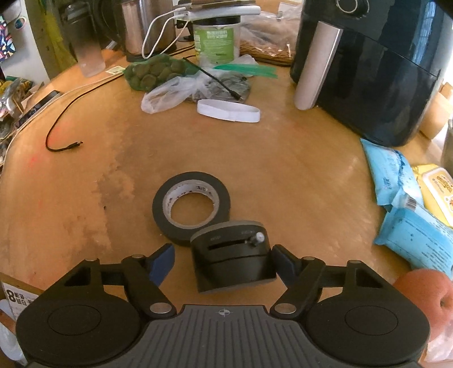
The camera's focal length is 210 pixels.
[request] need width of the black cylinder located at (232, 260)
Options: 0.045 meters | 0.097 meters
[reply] 0.045 meters
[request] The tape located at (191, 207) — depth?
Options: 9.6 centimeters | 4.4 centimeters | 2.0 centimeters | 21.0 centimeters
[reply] 21.0 centimeters
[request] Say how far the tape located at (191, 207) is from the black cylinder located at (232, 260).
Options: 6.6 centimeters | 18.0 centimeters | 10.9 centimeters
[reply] 10.9 centimeters
